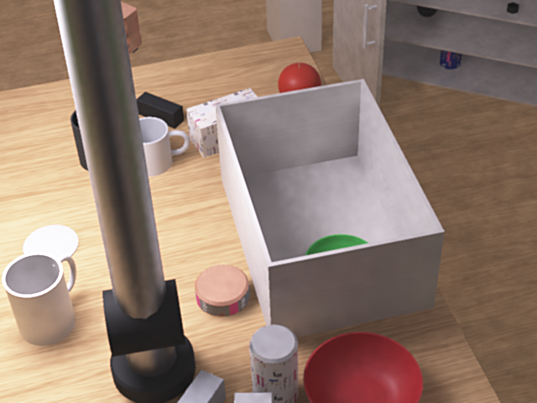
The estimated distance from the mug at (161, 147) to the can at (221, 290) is 0.3 metres.
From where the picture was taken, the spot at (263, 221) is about 1.6 metres away.
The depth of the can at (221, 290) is 1.5 metres.
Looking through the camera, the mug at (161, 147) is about 1.7 metres away.
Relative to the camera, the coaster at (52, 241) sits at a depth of 1.6 metres.
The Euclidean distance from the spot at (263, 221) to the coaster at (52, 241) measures 0.4 metres.
